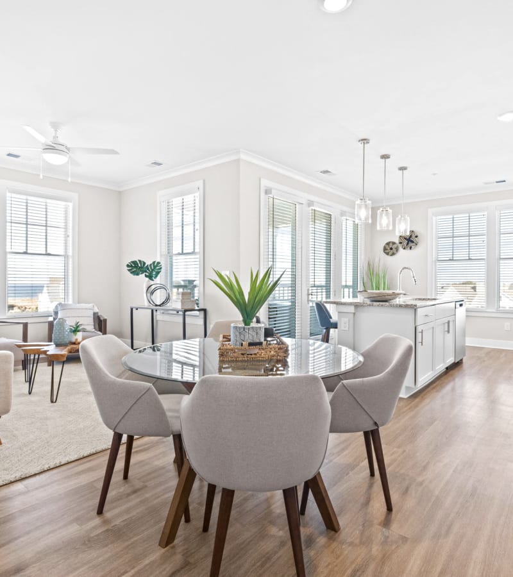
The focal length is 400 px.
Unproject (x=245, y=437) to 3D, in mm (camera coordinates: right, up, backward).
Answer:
(-37, -490, -1309)

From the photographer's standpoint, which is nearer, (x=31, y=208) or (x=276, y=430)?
(x=276, y=430)

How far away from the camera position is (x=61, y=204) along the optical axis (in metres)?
5.80

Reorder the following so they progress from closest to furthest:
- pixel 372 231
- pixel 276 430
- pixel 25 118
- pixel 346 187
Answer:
pixel 276 430, pixel 25 118, pixel 346 187, pixel 372 231

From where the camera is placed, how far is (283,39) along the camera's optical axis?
100 inches

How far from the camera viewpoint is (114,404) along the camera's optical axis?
1.79 meters

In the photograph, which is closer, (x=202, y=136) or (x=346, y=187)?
(x=202, y=136)

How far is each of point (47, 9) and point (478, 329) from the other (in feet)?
22.7

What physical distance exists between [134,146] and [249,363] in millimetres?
3587

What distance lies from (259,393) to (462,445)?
2.15m

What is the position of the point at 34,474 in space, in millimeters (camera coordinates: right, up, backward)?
(-1268, -1066, -2281)

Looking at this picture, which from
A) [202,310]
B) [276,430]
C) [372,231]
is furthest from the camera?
[372,231]

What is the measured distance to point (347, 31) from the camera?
2453 mm

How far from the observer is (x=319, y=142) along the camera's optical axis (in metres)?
4.45

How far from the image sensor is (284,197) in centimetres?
548

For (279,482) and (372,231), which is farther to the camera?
(372,231)

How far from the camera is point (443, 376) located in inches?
180

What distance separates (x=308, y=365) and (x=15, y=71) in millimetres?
3016

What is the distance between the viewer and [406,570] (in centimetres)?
154

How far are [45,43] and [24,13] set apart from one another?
30cm

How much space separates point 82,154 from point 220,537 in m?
4.72

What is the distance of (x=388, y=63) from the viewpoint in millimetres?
2822

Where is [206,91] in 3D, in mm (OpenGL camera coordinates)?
(-409, 1617, -3279)
